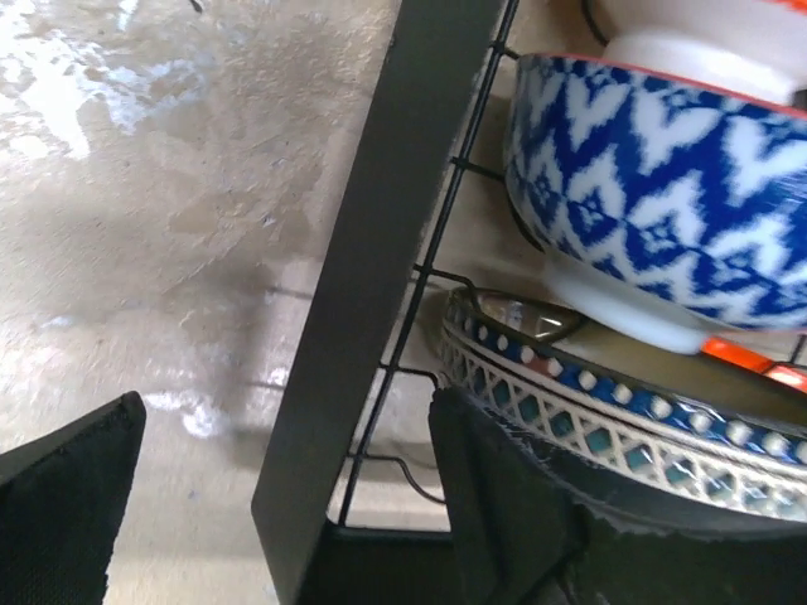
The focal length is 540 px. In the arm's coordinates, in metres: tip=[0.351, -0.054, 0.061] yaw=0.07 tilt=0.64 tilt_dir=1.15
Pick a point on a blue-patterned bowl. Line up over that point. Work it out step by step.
Blue-patterned bowl: at (680, 183)
Spot straight below the gripper: (257, 342)
Gap right in the image ≈ 0.069 m
Gap up in the image ≈ 0.059 m
Image right, in the arm's axes = (cos(yaw), sin(yaw)) = (cos(0.07), sin(0.07)) = (0.998, 0.070)
Image up, in the arm's axes = (-sin(yaw), cos(yaw)) = (-0.070, 0.998)
Move = gap right × image right + gap up × image up = 0.069 × (0.998, 0.070) + 0.059 × (-0.070, 0.998) = (0.065, 0.064) m
New position = tip + move = (0.351, -0.054) + (0.065, 0.064) = (0.416, 0.010) m
Length of the move = √(0.065² + 0.064²) = 0.091 m
Lined up before the move (within 0.02 m)? 0.091 ≥ 0.02, so no
